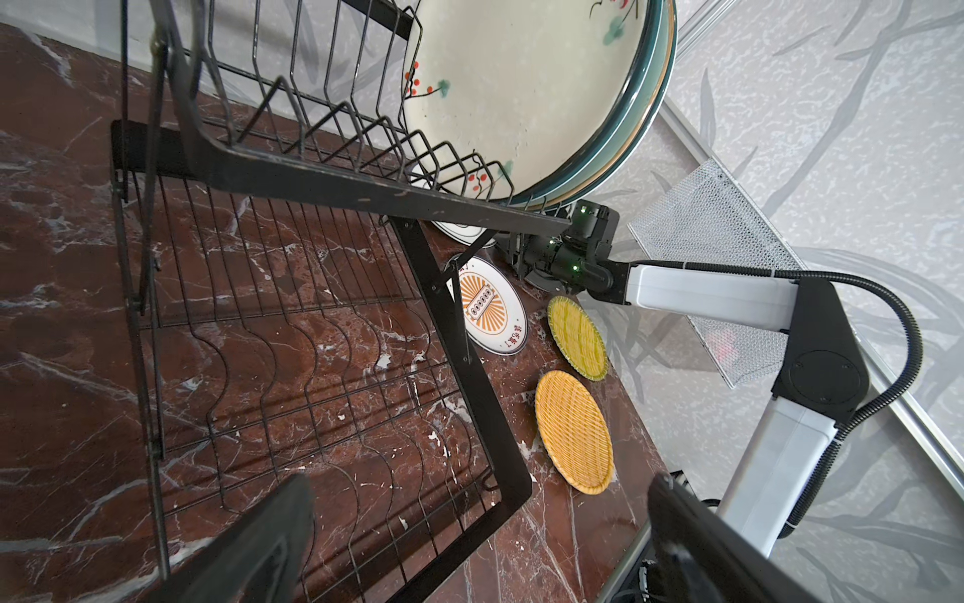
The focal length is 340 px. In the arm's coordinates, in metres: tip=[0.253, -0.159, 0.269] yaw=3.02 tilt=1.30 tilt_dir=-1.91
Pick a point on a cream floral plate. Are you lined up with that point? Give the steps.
Cream floral plate: at (521, 94)
Going straight down, the gripper lands at: (257, 581)
Error right in the image ~ 0.011 m
Error up in the image ~ 0.242 m
Image right, in the arm's axes = (cos(yaw), sin(yaw)) = (cos(3.02), sin(3.02)) = (-0.993, 0.121)
Image up, in the arm's axes = (-sin(yaw), cos(yaw)) = (-0.121, -0.993)
Move = error right * image right + error up * image up = 0.011 * (-0.993, 0.121) + 0.242 * (-0.121, -0.993) = (-0.040, -0.239) m
New position = tip + move = (0.253, -0.159) + (-0.040, -0.239) = (0.213, -0.398) m
Distance to move = sqrt((-0.040)**2 + (-0.239)**2) = 0.242 m
Lined up (within 0.02 m)? 0.242 >= 0.02, so no
